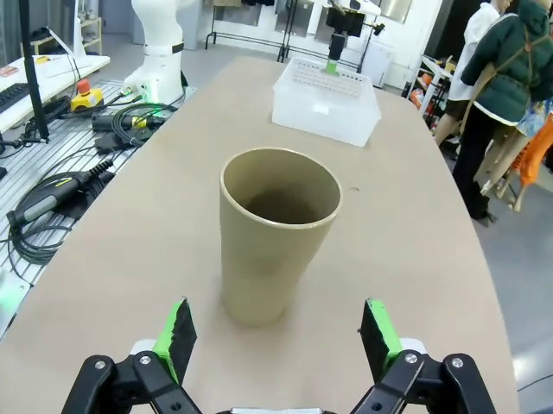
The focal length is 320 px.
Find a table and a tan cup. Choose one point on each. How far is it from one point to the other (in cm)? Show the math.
Table: at (415, 260), depth ≈ 40.4 cm
Tan cup: at (278, 234), depth ≈ 18.8 cm
Offset across the image ≈ 19.5 cm
Depth offset = 40.4 - 18.8 = 21.6 cm
Total distance = sqrt(offset across the image^2 + depth offset^2) = sqrt(19.5^2 + 21.6^2) = 29.1 cm
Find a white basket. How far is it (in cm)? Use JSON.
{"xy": [327, 103], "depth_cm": 55.0}
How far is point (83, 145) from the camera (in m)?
0.677
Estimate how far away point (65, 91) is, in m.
0.782
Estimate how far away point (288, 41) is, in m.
3.401
